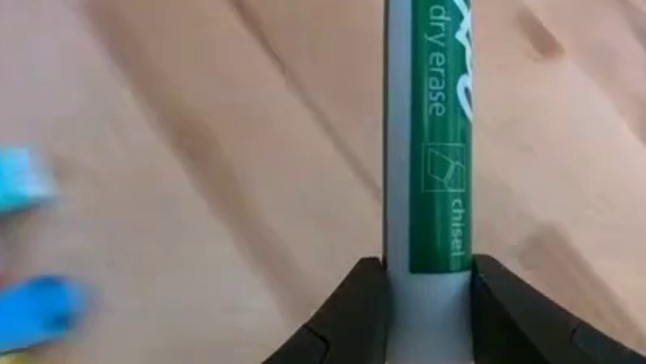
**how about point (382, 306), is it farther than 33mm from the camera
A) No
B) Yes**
B

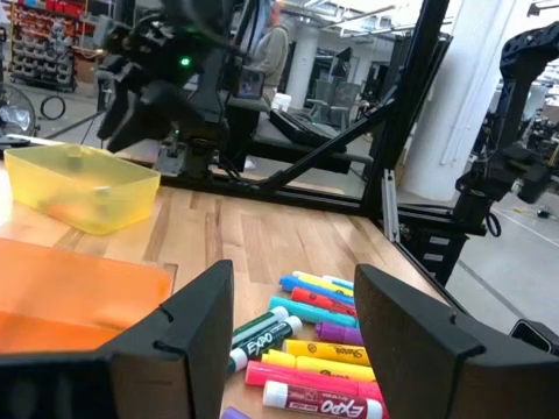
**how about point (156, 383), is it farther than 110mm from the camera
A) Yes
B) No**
B

